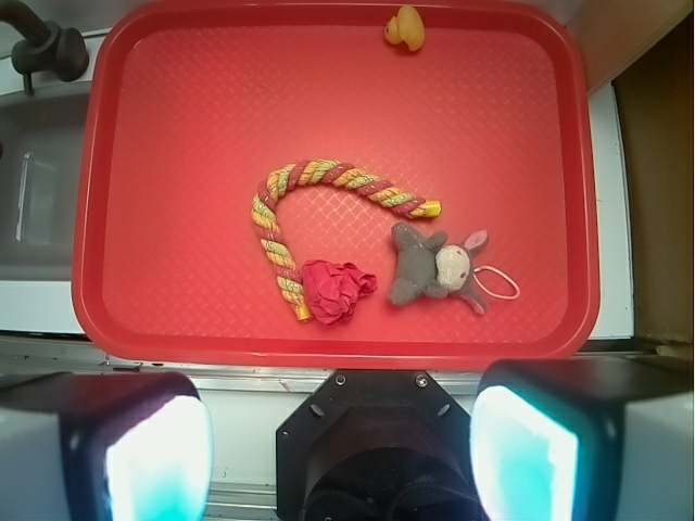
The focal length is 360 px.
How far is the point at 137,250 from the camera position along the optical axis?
290 millimetres

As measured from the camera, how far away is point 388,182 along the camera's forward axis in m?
0.275

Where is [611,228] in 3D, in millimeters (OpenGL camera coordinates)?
(237, 31, -286)

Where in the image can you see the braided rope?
[267, 202]

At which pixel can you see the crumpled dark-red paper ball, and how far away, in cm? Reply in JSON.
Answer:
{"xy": [336, 290], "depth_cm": 24.1}

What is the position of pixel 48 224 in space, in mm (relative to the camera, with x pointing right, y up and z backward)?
(-246, 36, -296)

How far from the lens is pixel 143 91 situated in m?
0.299

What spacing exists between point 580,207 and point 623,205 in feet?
0.169

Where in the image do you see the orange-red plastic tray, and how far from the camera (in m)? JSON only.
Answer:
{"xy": [217, 142], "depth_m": 0.294}

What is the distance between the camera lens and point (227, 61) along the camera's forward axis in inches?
11.77

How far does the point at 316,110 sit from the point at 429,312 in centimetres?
18.8

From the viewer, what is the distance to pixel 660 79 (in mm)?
241

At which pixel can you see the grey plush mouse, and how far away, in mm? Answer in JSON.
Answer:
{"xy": [433, 269], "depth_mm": 256}

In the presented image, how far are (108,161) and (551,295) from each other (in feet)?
1.254

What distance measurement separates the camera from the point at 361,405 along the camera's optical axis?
0.851 ft

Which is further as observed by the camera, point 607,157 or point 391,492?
point 607,157

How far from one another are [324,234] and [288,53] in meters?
0.160

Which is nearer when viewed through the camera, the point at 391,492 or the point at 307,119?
the point at 391,492

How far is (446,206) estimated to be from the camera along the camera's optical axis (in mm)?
285

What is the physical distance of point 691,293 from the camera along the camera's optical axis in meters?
0.234
